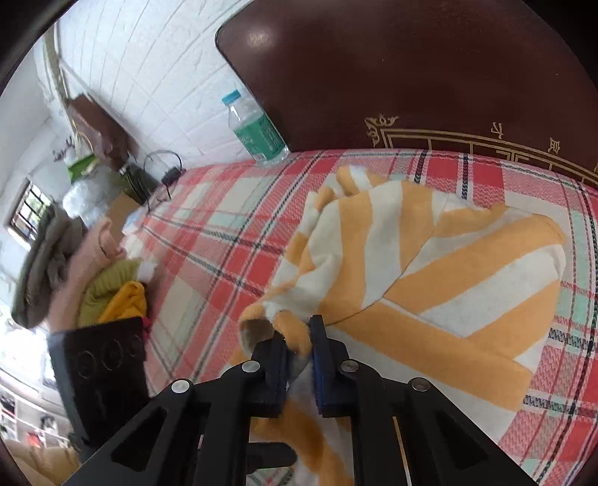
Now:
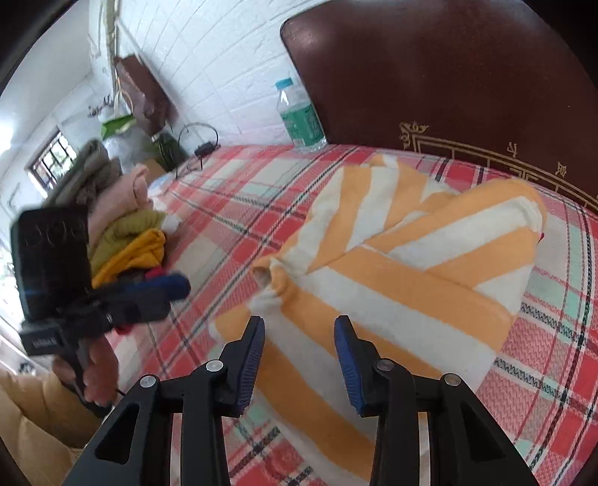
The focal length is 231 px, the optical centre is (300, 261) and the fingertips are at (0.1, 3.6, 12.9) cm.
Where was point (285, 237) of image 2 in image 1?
[263, 280]
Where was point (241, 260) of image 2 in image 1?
[219, 307]
